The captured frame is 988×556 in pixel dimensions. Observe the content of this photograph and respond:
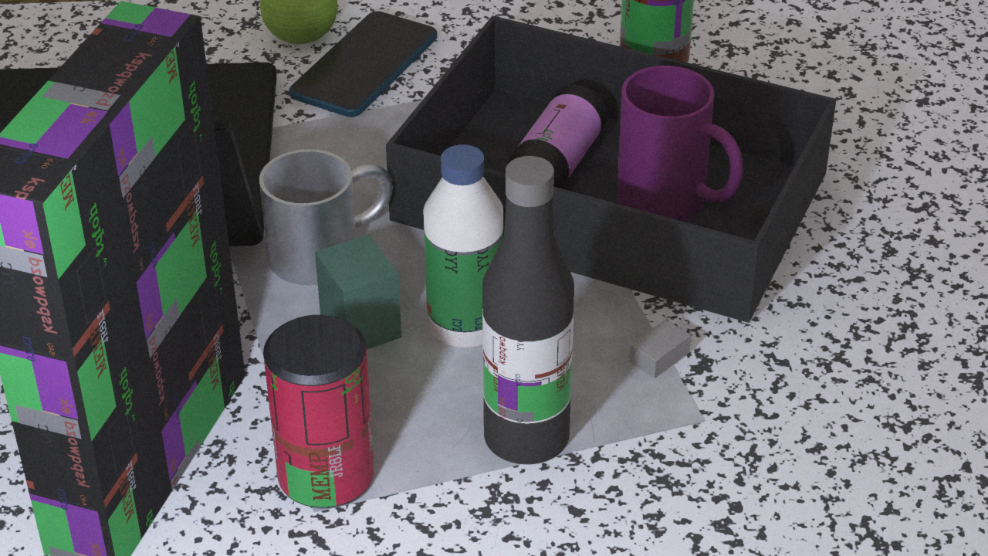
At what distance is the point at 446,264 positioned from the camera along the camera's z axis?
4.335ft

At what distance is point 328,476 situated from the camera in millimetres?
1225

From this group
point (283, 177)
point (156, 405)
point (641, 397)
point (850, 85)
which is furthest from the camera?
point (850, 85)

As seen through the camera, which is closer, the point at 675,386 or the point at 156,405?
the point at 156,405

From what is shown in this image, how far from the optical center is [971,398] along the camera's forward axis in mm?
1329

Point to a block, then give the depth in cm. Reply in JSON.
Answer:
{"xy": [360, 289], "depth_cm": 132.9}

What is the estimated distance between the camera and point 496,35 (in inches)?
62.13

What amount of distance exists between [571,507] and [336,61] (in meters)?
0.554

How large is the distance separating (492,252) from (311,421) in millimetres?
206

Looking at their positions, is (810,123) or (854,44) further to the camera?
(854,44)

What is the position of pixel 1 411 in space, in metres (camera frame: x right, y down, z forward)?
(-0.350, 0.095, 1.322)

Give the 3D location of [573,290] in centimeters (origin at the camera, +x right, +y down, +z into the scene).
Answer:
(5.1, 0.8, 120.7)

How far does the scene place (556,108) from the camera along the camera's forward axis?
4.962 feet

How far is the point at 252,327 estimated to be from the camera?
4.556 feet

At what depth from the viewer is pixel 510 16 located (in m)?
1.711

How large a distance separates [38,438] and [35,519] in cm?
8.1

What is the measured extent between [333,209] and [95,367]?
316mm

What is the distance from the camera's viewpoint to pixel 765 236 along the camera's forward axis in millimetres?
1357
